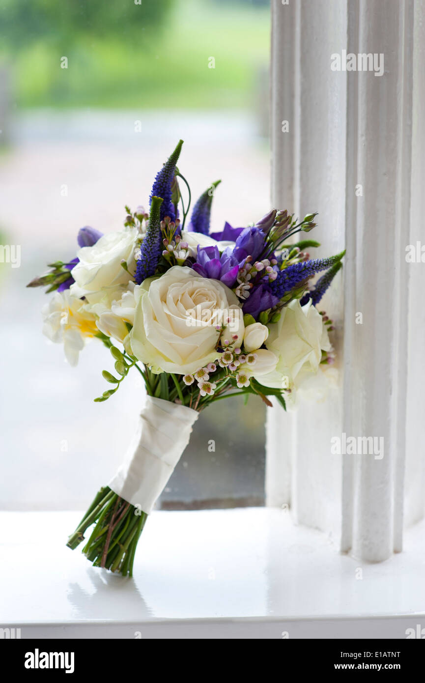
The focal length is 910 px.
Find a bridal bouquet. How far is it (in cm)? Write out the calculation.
Location: (185, 331)
Opposite edges: (86, 553), (219, 181)
Size in the image = sqrt((219 - 86)^2 + (553 - 181)^2) = 395 px
Physical size: about 28.0 cm
Depth = focal length * physical size / size in the image = 910 * 28.0 / 395 = 64.5 cm
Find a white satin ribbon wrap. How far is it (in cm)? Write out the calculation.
Location: (153, 452)
Opposite edges: (129, 501), (176, 403)
Size in the image = sqrt((176 - 129)^2 + (501 - 403)^2) = 109 px
Physical size: about 8.0 cm
Depth = focal length * physical size / size in the image = 910 * 8.0 / 109 = 66.8 cm
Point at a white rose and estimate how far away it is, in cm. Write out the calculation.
Location: (178, 319)
Opposite edges: (153, 369), (204, 278)
Size in the image = sqrt((204 - 153)^2 + (369 - 278)^2) = 104 px
Physical size: about 7.0 cm
Depth = focal length * physical size / size in the image = 910 * 7.0 / 104 = 61.2 cm
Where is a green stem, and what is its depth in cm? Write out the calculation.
Location: (189, 199)
Opposite edges: (179, 171), (184, 228)
Size in the image = sqrt((184 - 179)^2 + (228 - 171)^2) = 57 px
Physical size: about 4.3 cm
Depth = focal length * physical size / size in the image = 910 * 4.3 / 57 = 68.6 cm
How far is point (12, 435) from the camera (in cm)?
81.2
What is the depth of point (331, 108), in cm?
70.6
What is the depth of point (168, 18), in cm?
77.6
